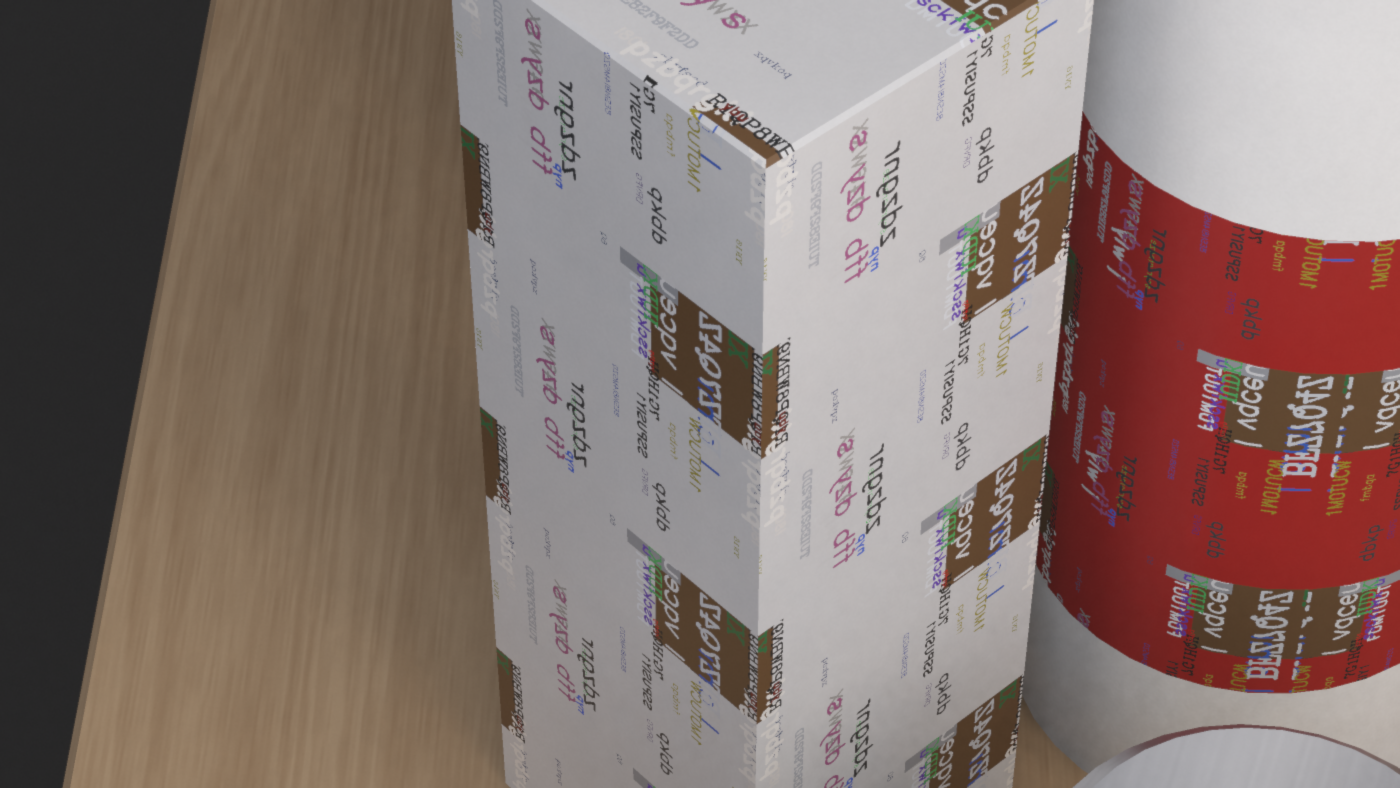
**Question:** What distance is the spot at pixel (x=465, y=102) from the camera at in mm? Reply in plain English.
**Answer:** Depth: 539mm.

**Question:** distance camera the spot at pixel (x=1162, y=560)
[mm] Reply in plain English.
**Answer:** Approximately 615mm.

**Question:** Which of the spot at pixel (x=984, y=712) and the spot at pixel (x=1372, y=150) is at the greater distance from the camera? Reply in plain English.
**Answer:** That's the spot at pixel (x=984, y=712).

**Question:** What depth would a depth sensor at the camera report for the spot at pixel (x=139, y=759) in mm? Reply in plain English.
**Answer:** Somewhere near 671mm.

**Question:** What distance separates the spot at pixel (x=833, y=732) from the camera in mm? Reply in plain English.
**Answer:** Its depth is about 591mm.

**Question:** What is the depth value of the spot at pixel (x=472, y=433) in mm? Reply in plain English.
**Answer:** Approximately 735mm.

